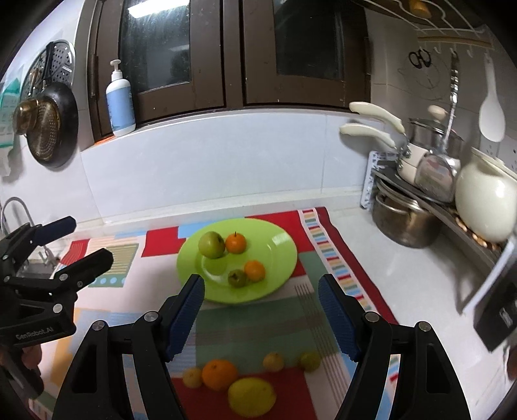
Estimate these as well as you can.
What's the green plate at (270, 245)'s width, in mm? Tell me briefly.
The green plate at (270, 245) is approximately 216 mm in width.
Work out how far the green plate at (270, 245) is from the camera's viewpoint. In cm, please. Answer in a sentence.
The camera sees the green plate at (270, 245) at a depth of 38.5 cm.
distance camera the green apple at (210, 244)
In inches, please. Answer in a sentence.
The camera is separated from the green apple at (210, 244) by 13.6 in.
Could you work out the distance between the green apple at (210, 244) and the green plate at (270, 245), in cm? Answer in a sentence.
The 3D distance between the green apple at (210, 244) and the green plate at (270, 245) comes to 11.4 cm.
